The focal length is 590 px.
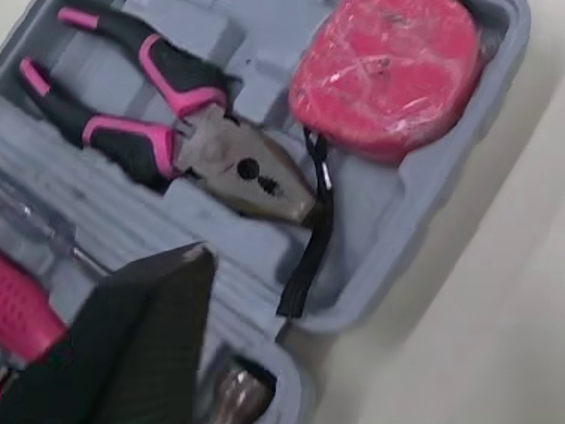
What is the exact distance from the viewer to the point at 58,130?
0.238m

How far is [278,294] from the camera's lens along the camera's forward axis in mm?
172

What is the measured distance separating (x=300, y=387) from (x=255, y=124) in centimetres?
9.0

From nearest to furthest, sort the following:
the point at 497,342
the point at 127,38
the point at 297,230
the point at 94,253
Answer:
the point at 497,342
the point at 297,230
the point at 94,253
the point at 127,38

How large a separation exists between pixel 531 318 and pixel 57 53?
0.224 meters

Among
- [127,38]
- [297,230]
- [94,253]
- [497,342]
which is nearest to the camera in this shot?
[497,342]

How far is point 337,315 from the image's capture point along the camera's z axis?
0.528 ft

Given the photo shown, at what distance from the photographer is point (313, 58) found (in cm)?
19.0

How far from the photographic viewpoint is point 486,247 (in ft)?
0.559

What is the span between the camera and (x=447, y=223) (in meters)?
0.178

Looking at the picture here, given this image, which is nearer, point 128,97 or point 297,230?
point 297,230

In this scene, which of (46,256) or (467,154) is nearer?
(467,154)

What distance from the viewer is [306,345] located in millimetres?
187

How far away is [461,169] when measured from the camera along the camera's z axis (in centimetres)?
16.6

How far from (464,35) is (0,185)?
0.619 ft

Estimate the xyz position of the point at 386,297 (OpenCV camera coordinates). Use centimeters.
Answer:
(3.3, 2.7, 18.0)

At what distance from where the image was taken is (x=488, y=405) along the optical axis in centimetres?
15.8

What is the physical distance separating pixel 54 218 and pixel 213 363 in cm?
9.0

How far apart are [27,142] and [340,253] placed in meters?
0.133

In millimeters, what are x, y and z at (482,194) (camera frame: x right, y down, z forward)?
(62, -5, 175)

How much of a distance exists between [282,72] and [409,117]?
0.054m

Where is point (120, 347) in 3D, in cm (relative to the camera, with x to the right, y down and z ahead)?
(-1.8, 1.5, 6.9)

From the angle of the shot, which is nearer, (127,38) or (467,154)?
(467,154)
